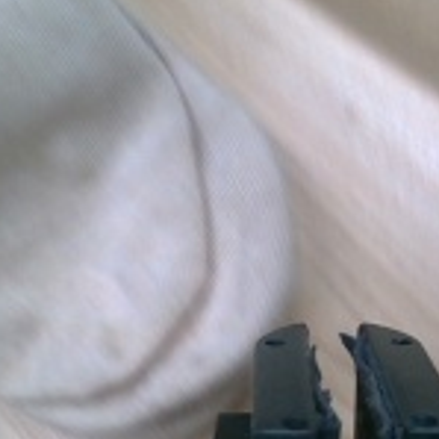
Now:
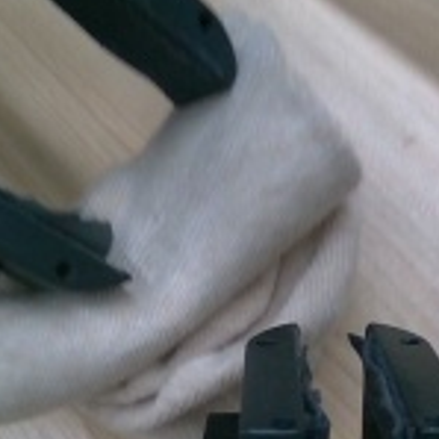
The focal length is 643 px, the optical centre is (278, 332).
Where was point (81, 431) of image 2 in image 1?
[27, 420]
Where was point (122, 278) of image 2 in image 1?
moved
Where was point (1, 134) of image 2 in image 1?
out of view
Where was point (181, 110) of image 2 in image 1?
moved
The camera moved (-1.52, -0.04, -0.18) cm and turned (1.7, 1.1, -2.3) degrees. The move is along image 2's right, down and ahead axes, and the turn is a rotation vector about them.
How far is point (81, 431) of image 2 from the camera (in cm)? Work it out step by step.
In image 1: (27, 420)
Lens distortion: small
With the camera's turn undone = (27, 420) rotated by (-1.7, -1.1, 2.3) degrees = (8, 430)
Disparity in x = 8 - 81 = -73 px
Pixels from centre = 8 - 278 = -270 px
Depth = (focal length · move right - pixels from centre · move ahead) / disparity = (643 · (-1.52) - (-270) · (-0.18)) / (-73) = (-977.36 - 48.6) / (-73) = -1025.96 / (-73) = 14.1 cm
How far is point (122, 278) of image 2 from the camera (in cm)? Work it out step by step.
In image 1: it moved, so can't triangulate
Estimated depth ≈ 11.0 cm
